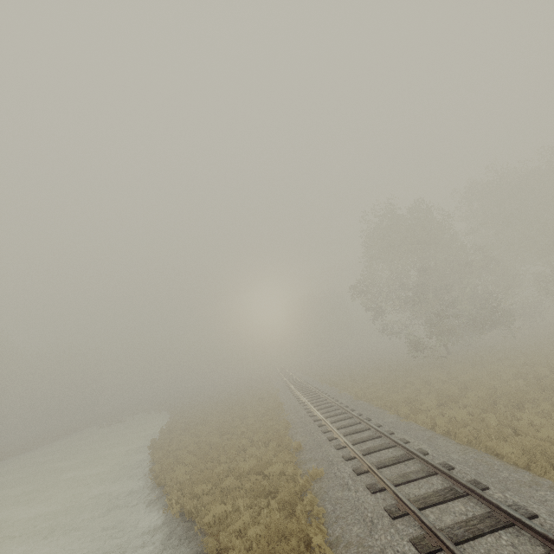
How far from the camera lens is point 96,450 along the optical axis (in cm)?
2831

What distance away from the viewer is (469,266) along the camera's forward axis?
1142 inches

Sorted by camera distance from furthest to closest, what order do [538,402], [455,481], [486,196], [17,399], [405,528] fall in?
[17,399]
[486,196]
[538,402]
[455,481]
[405,528]

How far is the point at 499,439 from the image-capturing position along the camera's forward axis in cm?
950

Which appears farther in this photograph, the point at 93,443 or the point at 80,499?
the point at 93,443

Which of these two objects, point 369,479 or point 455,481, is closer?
point 455,481

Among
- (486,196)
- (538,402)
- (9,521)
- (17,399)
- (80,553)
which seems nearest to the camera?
(80,553)

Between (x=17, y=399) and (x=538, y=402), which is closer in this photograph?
(x=538, y=402)

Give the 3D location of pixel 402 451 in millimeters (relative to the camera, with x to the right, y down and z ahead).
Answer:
(4350, 6066, 9633)

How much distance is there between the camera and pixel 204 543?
837 centimetres

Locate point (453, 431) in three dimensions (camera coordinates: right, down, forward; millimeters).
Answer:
(6787, 5953, 10672)

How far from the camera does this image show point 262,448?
47.0 feet

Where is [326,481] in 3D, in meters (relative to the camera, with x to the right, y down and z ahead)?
(1.64, 6.74, 9.12)

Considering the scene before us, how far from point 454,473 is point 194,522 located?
8624 mm

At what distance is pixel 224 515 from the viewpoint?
8820mm

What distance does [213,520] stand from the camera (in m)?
8.71
